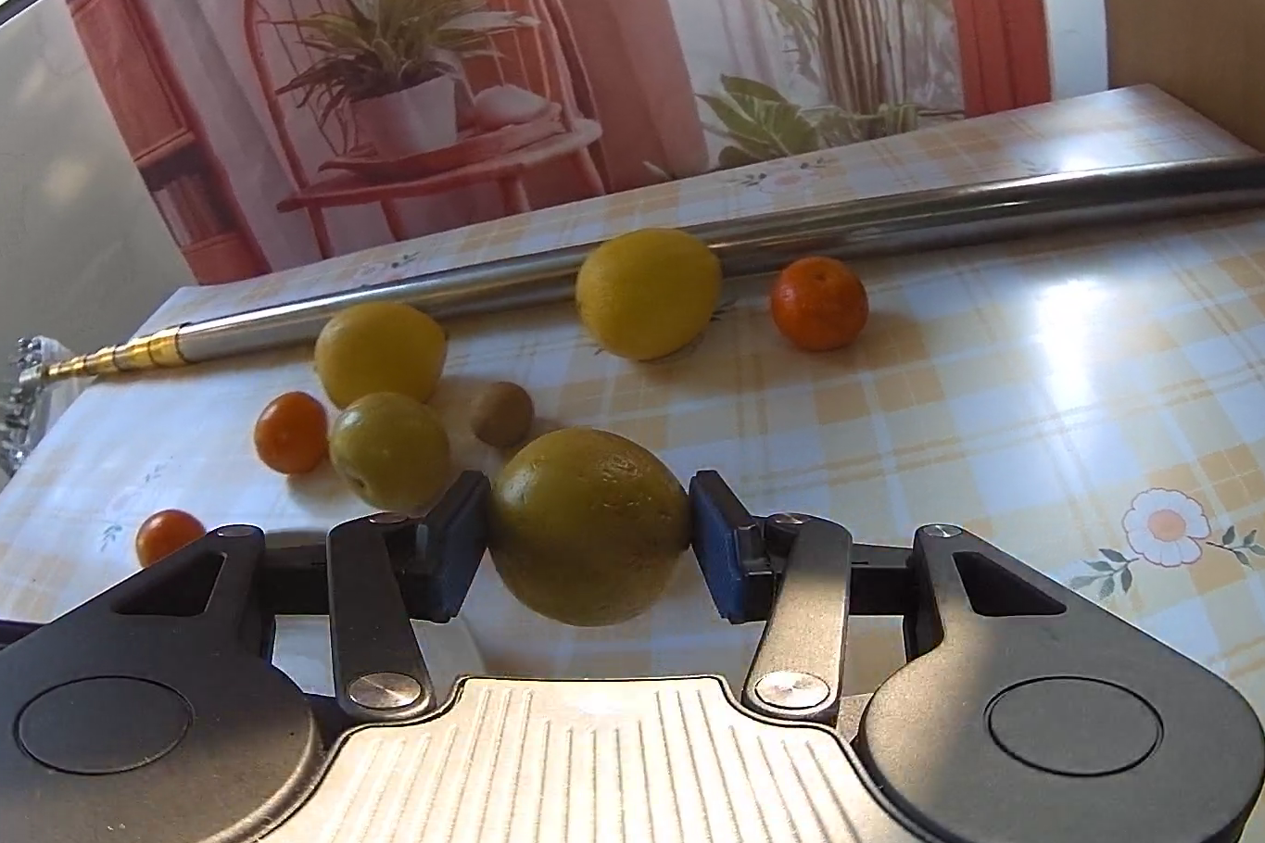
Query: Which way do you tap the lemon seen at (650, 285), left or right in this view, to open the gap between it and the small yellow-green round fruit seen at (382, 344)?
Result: right
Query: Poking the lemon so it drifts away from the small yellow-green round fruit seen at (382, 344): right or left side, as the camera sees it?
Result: left
